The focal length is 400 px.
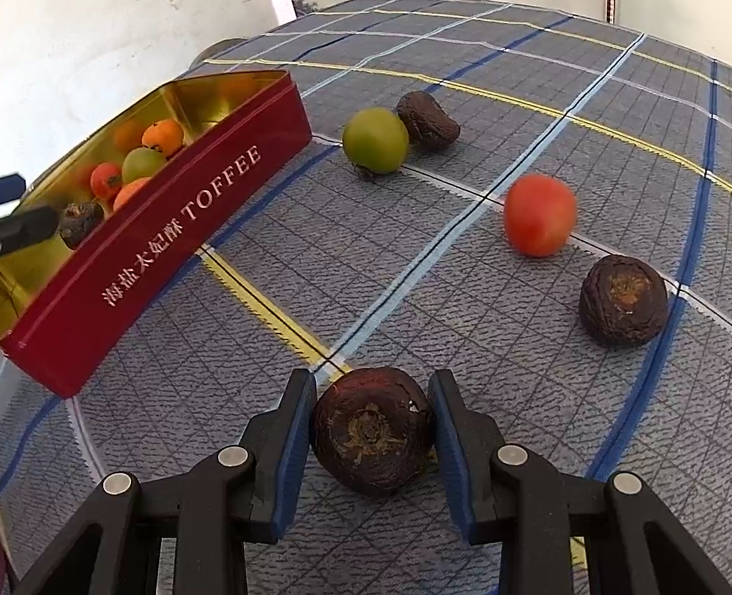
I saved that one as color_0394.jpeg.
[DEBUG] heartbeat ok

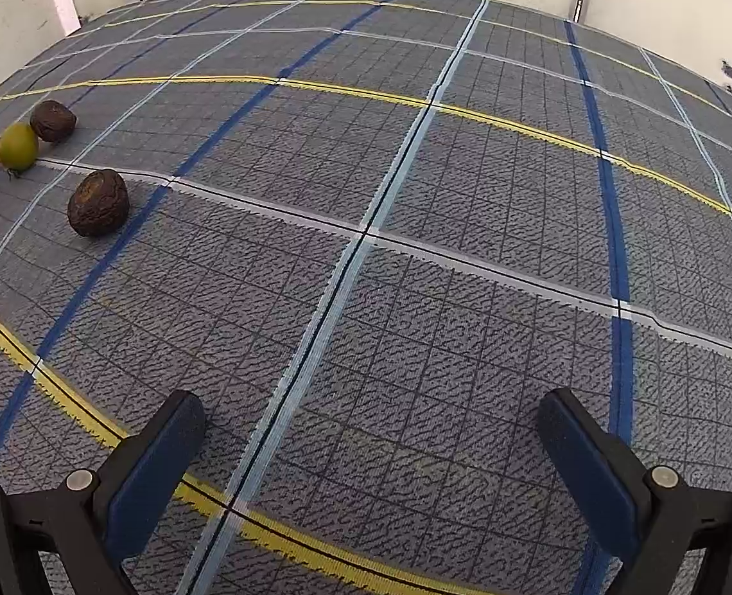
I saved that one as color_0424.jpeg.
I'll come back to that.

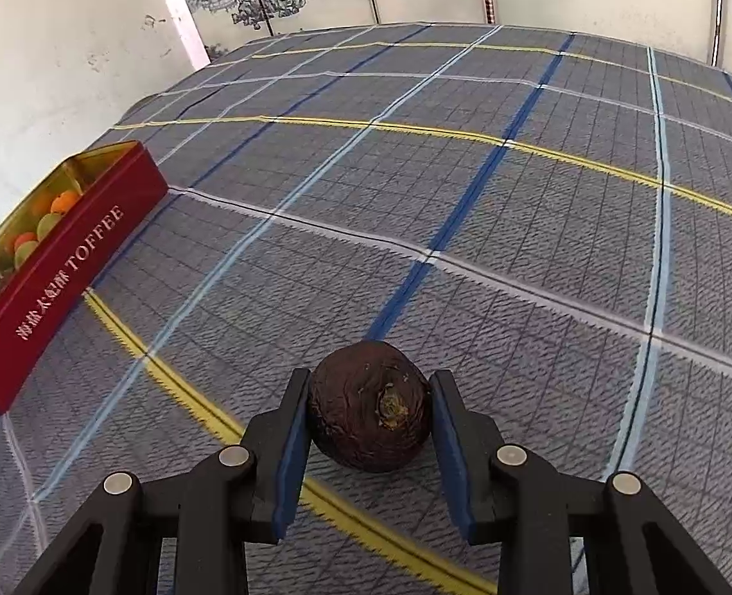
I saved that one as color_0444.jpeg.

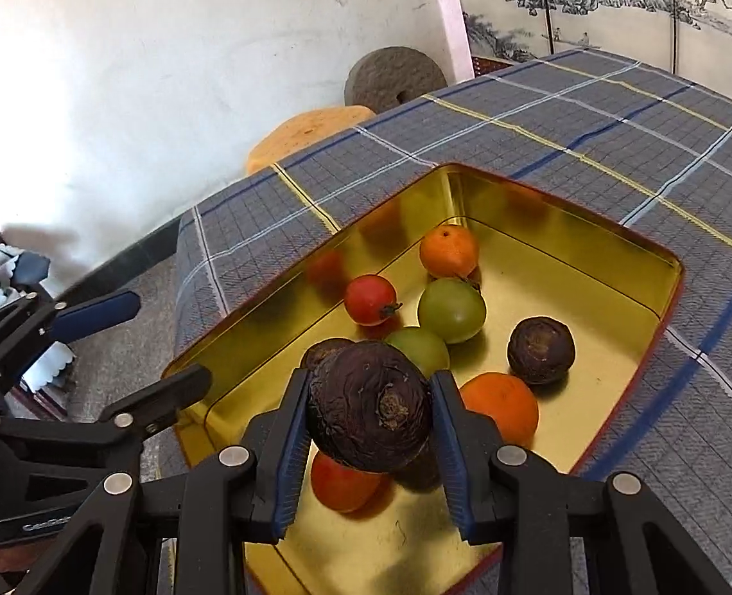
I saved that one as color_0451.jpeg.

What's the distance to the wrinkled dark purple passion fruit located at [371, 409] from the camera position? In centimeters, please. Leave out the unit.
9.8

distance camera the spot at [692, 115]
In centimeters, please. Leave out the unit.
31.2

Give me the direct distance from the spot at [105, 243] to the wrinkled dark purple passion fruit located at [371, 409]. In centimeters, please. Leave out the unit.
184.9

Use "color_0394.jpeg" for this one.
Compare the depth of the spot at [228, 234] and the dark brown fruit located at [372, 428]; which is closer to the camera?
dark brown fruit located at [372, 428]

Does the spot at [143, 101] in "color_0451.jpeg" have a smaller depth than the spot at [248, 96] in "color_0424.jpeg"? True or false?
False

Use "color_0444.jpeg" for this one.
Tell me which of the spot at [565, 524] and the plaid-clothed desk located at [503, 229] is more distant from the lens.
plaid-clothed desk located at [503, 229]

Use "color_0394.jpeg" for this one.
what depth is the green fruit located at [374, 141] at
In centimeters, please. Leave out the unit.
19.0

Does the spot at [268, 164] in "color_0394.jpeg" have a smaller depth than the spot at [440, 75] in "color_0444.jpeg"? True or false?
True

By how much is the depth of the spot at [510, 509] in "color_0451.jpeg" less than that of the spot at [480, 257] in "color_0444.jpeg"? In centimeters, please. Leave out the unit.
10.8

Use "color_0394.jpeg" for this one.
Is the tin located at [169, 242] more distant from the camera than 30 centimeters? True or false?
False

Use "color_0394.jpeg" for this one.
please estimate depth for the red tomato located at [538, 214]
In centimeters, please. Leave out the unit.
14.1

